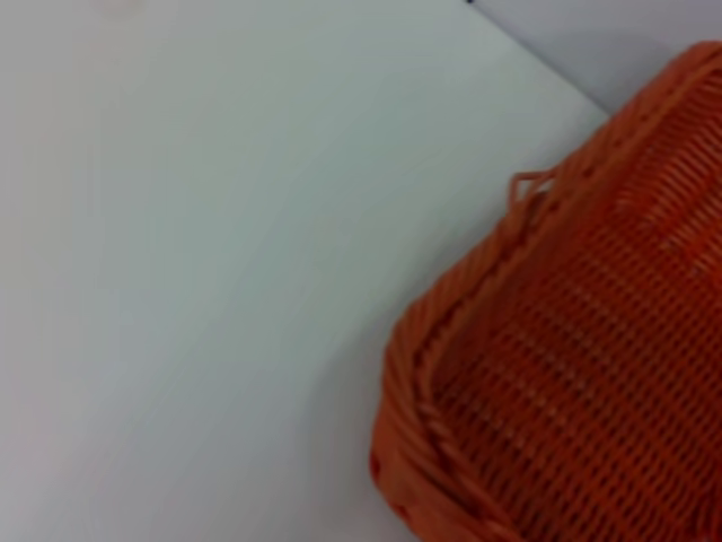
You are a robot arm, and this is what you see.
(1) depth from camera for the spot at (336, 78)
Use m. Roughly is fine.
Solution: About 0.36 m.
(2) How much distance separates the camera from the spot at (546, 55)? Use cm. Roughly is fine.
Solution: 43 cm or so.
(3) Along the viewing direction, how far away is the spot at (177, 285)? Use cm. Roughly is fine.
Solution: I'd estimate 27 cm.
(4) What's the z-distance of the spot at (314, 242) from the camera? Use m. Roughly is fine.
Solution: Somewhere near 0.31 m.
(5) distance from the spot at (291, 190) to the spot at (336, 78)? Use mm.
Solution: 79 mm
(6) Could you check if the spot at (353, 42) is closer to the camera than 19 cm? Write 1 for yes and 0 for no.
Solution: 0
